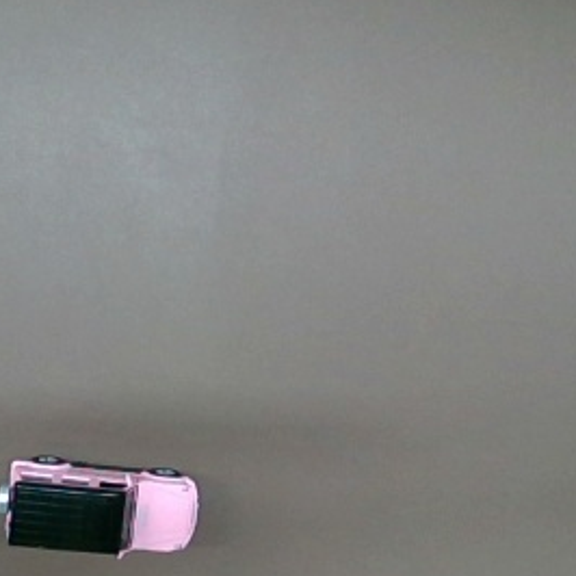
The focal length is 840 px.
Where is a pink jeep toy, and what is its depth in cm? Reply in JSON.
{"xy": [79, 507], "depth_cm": 52.7}
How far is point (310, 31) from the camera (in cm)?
57.1
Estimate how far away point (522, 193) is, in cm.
59.2
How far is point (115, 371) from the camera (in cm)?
57.9
